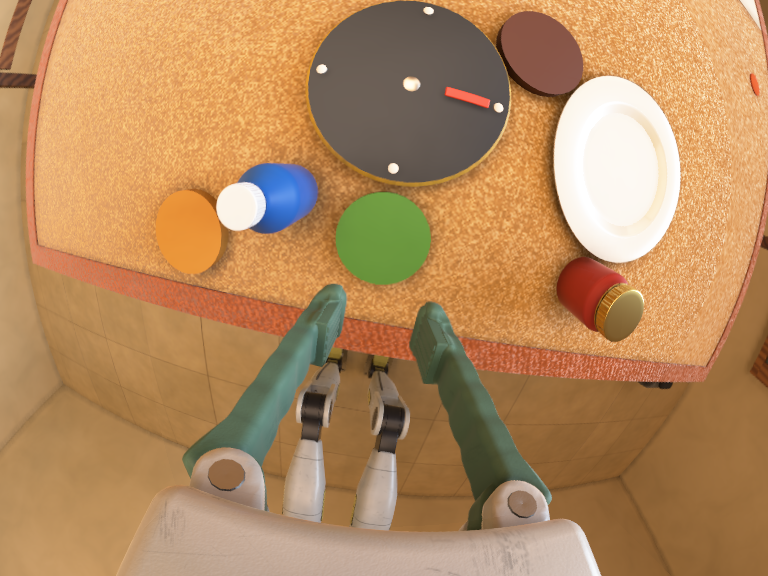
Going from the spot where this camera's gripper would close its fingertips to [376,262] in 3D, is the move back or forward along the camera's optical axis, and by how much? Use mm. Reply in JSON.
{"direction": "forward", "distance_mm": 141}

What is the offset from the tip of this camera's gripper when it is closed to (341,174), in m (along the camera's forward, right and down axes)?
(0.118, -0.041, -0.134)

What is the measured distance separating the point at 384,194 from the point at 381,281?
92mm

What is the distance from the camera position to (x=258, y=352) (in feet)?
4.229

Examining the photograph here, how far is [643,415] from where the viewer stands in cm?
156.1

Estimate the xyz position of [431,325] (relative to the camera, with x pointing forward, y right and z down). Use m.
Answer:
(0.154, 0.024, 0.019)

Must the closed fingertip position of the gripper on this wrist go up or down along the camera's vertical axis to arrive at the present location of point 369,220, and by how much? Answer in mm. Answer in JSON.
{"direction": "up", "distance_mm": 86}

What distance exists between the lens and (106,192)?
0.937 feet

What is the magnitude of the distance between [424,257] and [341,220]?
94 millimetres

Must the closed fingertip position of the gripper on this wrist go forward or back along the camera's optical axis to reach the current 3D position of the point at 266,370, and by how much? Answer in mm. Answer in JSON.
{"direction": "back", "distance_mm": 77}

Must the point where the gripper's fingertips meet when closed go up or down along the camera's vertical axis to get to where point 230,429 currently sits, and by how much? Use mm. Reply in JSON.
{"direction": "down", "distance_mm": 21}

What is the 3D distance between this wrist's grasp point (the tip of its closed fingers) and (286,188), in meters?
0.126

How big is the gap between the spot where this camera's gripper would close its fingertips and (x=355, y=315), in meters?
0.180

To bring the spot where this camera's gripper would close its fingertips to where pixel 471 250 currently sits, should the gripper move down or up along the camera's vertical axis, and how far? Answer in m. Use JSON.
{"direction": "up", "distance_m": 0.060}

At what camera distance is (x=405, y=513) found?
1.596 meters

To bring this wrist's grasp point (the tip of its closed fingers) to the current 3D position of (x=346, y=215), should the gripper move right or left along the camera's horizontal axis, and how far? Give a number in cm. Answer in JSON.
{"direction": "left", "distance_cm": 3.5}

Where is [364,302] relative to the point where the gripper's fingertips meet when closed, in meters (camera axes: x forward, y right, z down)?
(0.171, -0.020, -0.002)

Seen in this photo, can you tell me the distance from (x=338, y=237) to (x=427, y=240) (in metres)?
0.091

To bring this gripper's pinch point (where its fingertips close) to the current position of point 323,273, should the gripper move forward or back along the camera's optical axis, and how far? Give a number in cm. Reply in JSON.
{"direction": "forward", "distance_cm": 15.8}

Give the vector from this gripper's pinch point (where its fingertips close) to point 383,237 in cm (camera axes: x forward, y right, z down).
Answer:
(13.1, 0.2, -7.0)
